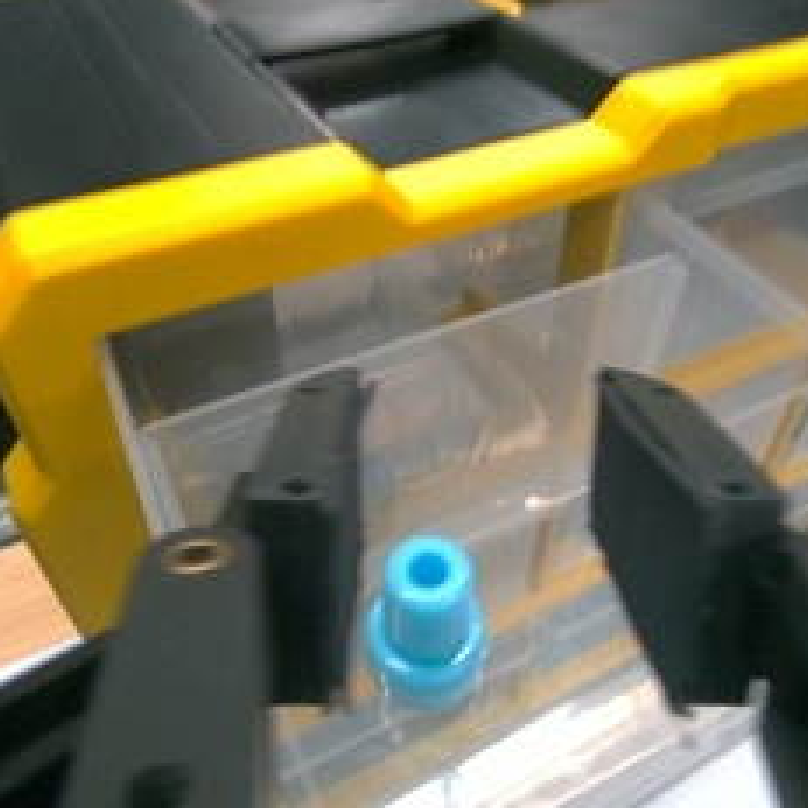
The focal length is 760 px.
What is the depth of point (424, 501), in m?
0.17
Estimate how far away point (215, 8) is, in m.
0.21
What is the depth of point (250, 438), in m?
0.12
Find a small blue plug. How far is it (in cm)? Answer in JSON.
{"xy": [428, 624], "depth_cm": 14.3}
